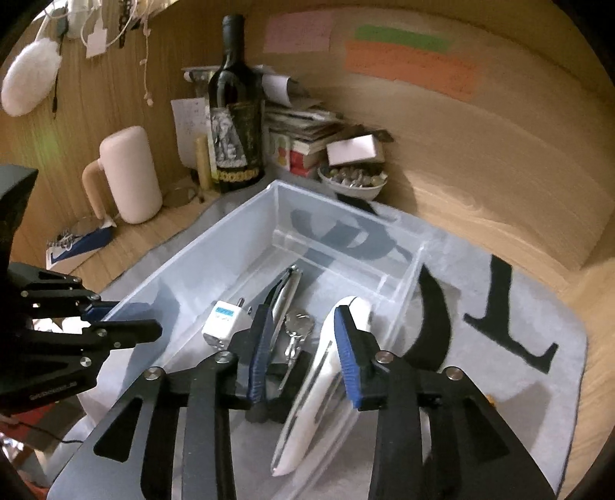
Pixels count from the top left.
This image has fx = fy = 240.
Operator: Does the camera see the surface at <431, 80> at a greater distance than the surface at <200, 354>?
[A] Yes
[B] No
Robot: [A]
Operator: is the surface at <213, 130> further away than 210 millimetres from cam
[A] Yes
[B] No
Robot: [A]
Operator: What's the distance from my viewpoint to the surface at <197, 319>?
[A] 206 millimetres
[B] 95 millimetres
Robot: [A]
